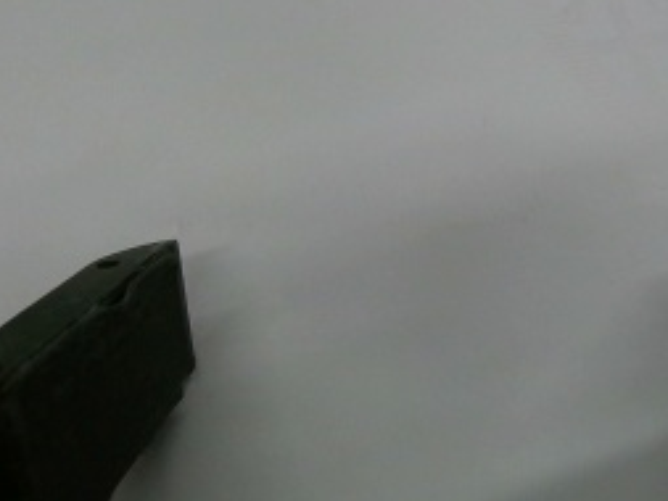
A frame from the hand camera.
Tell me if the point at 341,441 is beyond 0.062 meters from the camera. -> Yep
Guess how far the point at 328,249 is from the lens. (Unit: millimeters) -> Approx. 144 millimeters
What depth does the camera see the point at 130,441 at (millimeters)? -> Approx. 84 millimeters
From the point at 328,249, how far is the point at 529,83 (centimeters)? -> Approx. 7.6 centimeters
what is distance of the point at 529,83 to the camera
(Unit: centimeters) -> Approx. 15.9 centimeters
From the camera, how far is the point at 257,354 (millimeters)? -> Approx. 135 millimeters
